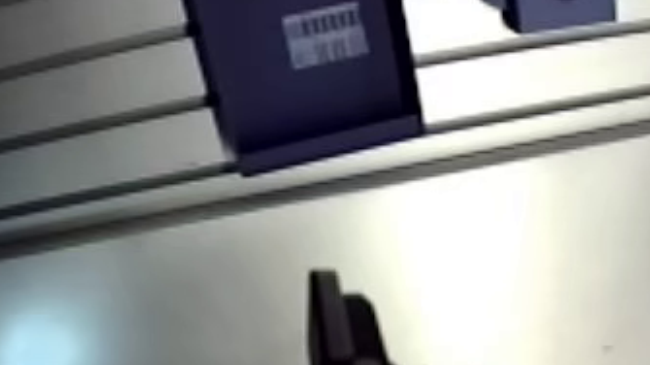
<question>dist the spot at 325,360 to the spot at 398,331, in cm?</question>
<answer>45 cm</answer>
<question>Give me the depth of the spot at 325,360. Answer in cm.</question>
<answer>13 cm</answer>
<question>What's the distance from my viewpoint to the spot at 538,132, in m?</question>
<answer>0.53 m</answer>
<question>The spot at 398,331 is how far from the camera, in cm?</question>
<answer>57 cm</answer>
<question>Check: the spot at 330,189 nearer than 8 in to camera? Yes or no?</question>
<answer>no</answer>
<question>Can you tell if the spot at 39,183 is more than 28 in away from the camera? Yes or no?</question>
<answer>no</answer>
